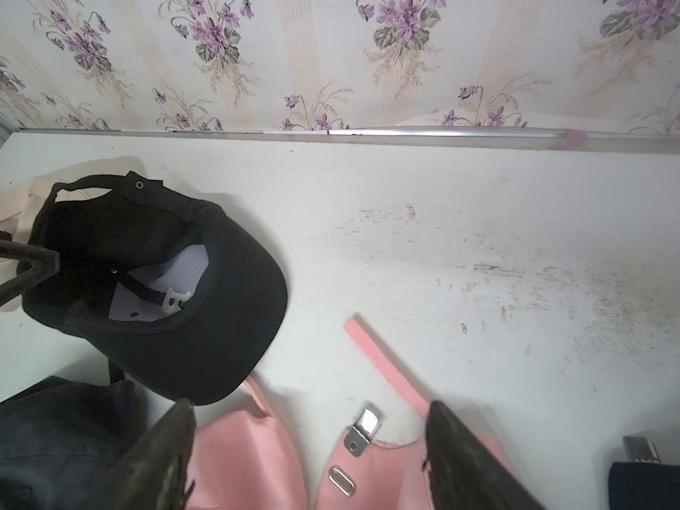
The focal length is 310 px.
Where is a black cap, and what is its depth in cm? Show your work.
Location: (193, 353)
Endpoints: (40, 210), (267, 347)
Size in pixels = √((267 - 40)² + (347 - 210)²) = 265 px
Physical size ≈ 24.5 cm
Distance from the camera = focal length · physical size / size in pixels = 310 · 24.5 / 265 = 28.7 cm
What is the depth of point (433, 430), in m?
0.088
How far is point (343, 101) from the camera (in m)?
0.438
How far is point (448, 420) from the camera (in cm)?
8.4
